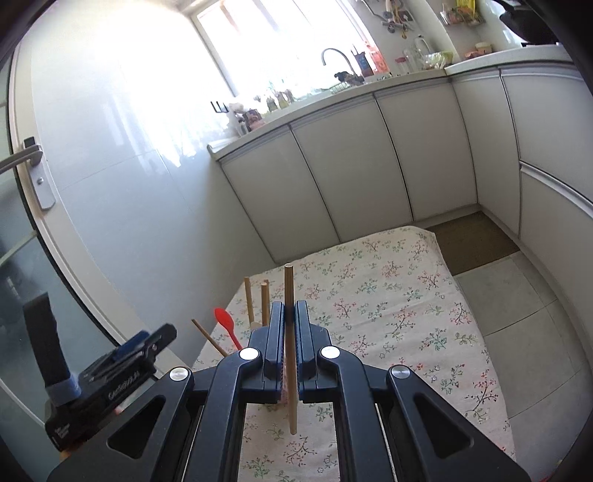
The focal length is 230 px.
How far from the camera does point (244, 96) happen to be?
4.459 feet

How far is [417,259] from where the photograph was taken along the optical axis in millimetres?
487

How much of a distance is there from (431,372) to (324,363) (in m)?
0.319

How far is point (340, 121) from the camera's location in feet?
2.800

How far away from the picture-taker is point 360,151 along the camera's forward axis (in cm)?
90.7

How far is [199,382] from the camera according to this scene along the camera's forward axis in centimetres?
6.9

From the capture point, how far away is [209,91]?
3.691ft

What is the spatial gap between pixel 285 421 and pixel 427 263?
444 millimetres

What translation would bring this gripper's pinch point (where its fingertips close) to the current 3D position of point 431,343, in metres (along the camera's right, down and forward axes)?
(0.240, 0.120, 0.179)

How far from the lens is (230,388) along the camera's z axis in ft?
0.206

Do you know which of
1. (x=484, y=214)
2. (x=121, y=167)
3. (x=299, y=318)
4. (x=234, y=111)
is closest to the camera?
(x=299, y=318)

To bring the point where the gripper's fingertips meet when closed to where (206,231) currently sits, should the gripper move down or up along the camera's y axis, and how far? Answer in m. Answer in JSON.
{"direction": "up", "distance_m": 0.114}

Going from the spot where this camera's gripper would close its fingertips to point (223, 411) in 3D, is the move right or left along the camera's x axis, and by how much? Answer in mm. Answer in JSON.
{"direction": "left", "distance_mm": 20}

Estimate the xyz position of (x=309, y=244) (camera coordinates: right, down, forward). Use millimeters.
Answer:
(108, -31, 1224)

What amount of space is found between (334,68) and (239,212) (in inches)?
40.52

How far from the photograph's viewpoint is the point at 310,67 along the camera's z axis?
1.215 m

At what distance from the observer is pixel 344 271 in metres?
0.583

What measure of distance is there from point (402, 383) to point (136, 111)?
1017mm

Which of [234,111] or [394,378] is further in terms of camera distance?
[234,111]

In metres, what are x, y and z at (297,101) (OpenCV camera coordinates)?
(0.054, -1.027, 1.326)

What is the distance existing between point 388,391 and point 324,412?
319 mm

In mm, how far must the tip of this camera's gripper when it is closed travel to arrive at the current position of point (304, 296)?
459

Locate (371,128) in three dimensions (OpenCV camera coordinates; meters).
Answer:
(0.357, -0.528, 0.841)

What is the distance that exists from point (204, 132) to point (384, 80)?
0.897 m

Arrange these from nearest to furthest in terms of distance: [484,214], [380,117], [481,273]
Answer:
[481,273] → [380,117] → [484,214]

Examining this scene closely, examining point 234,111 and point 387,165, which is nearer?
point 387,165

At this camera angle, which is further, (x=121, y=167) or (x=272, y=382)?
(x=121, y=167)
